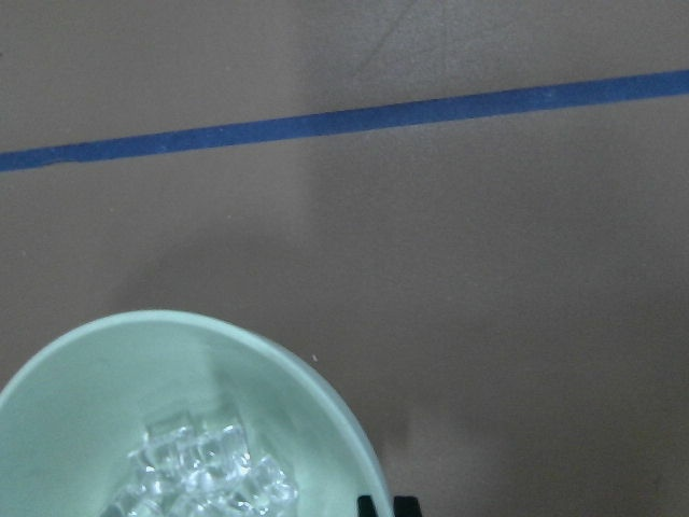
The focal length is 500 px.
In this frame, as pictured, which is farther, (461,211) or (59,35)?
(59,35)

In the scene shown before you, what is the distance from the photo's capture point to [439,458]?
196 mm

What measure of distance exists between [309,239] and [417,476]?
10.5cm

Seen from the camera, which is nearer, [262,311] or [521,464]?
[521,464]

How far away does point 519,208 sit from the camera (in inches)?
7.86

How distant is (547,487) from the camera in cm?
18.8

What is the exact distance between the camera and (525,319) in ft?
0.640

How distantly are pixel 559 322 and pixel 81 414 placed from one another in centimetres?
18.9

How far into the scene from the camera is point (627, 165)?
194 millimetres

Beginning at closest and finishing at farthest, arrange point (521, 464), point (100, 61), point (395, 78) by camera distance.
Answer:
point (521, 464) < point (395, 78) < point (100, 61)

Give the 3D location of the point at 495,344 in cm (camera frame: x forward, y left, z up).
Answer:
(19.6, -5.9, -3.4)

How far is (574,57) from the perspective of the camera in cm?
20.2

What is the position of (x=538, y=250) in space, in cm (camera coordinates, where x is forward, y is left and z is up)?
(19.7, -7.6, 0.3)

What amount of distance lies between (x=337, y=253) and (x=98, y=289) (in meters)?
0.113

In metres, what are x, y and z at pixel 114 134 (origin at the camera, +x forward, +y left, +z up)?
(0.235, 0.109, 0.058)

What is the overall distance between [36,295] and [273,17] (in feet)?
0.560

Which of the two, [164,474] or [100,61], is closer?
[164,474]

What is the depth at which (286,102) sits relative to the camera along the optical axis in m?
0.221

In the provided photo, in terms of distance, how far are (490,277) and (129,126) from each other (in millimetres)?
177

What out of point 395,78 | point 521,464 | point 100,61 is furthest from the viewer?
point 100,61

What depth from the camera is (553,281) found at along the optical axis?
0.639ft

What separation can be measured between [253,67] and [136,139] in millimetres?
65

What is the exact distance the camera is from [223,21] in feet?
0.757
